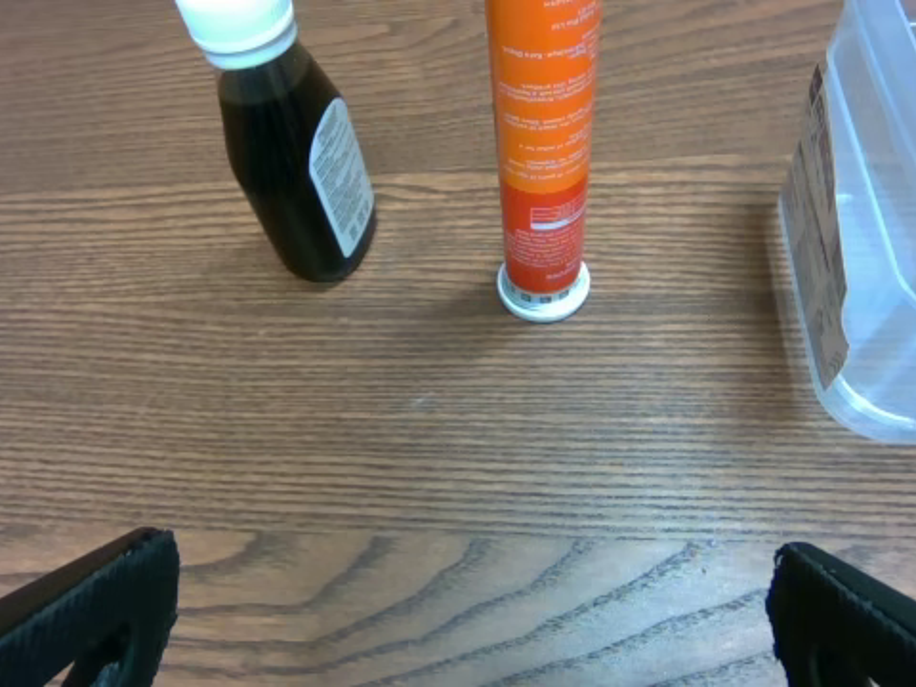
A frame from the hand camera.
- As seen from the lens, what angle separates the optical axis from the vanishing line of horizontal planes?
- approx. 57°
